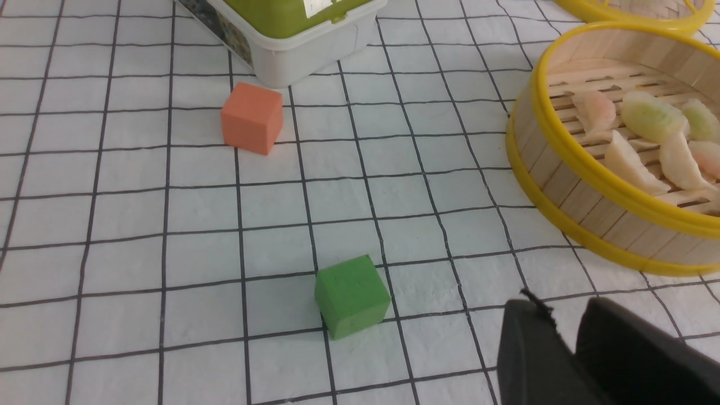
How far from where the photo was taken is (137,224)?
347mm

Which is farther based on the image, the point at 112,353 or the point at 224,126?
the point at 224,126

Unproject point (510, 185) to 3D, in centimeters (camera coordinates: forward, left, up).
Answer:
(42.2, -12.2, 1.9)

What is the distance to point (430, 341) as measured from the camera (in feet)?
1.093

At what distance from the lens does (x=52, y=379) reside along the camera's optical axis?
0.929ft

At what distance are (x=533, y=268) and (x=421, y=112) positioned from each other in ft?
0.557

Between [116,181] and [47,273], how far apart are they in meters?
0.078

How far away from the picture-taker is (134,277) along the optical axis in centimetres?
32.5

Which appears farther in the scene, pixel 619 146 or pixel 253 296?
pixel 619 146

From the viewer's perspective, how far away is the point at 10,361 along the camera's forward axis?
0.285 meters

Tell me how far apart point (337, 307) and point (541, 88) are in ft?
0.767

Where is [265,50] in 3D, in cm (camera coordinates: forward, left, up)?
(40.1, 7.8, 12.4)

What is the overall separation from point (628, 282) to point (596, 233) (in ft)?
0.159

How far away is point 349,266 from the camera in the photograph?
1.022 ft

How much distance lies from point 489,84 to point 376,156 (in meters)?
0.157

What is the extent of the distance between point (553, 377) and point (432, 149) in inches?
14.01

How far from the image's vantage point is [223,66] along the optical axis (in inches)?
17.84

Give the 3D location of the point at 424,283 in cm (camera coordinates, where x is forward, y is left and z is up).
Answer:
(35.7, -4.3, -5.2)

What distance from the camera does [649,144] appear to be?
1.377 ft

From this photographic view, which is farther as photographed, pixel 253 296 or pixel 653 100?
pixel 653 100

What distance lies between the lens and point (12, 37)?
1.426 feet
